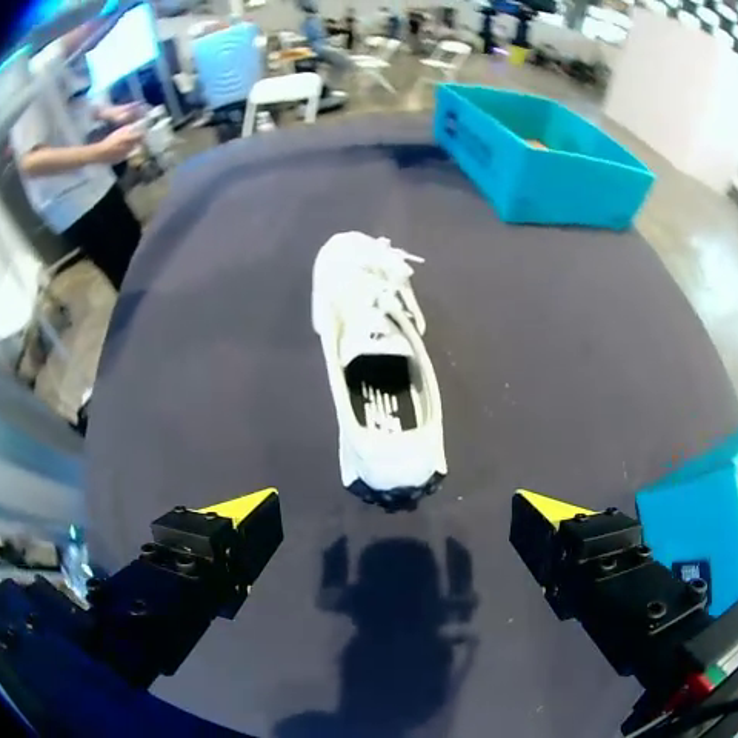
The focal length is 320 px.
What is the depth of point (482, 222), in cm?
43.7
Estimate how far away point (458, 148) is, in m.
0.49
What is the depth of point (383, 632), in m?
0.22
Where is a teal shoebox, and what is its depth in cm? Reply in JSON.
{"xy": [546, 168], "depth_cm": 34.2}
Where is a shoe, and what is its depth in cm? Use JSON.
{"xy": [368, 319], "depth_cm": 24.1}
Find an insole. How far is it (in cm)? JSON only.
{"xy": [378, 380], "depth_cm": 28.0}
